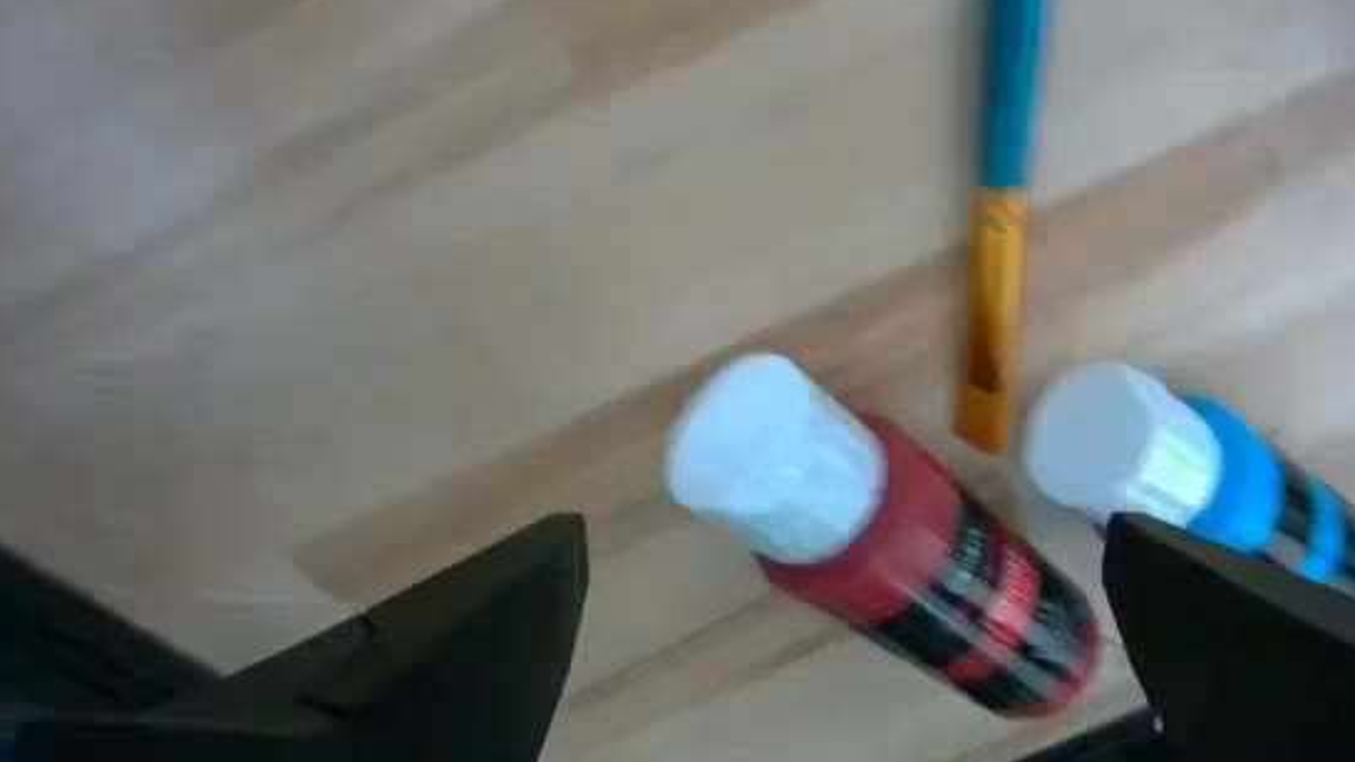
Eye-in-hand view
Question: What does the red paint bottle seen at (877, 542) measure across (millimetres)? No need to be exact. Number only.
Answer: 30

